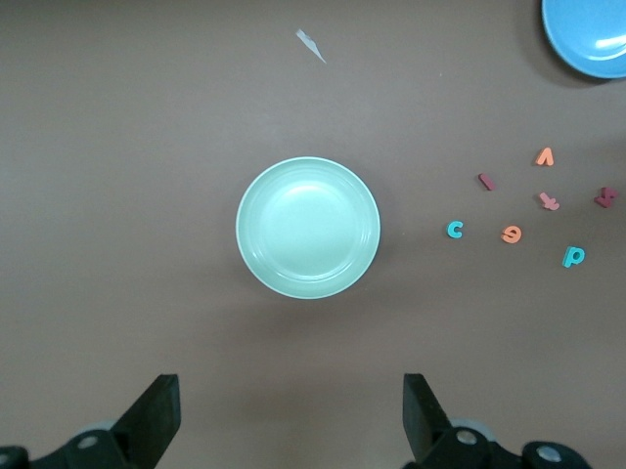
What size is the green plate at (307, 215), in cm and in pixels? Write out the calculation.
True span ≈ 19.7 cm
Edges: (257, 177), (358, 278)
Span in pixels = √((358 − 257)² + (278 − 177)²) = 143 px
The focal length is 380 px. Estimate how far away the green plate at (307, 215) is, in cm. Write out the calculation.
Distance from the camera = focal length × true span ÷ span in pixels = 380 × 19.7 ÷ 143 = 52.3 cm
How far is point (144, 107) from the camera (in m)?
0.519
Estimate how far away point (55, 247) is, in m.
0.547
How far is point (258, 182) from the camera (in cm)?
51.4
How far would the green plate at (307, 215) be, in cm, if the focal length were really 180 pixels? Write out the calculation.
Distance from the camera = focal length × true span ÷ span in pixels = 180 × 19.7 ÷ 143 = 24.8 cm
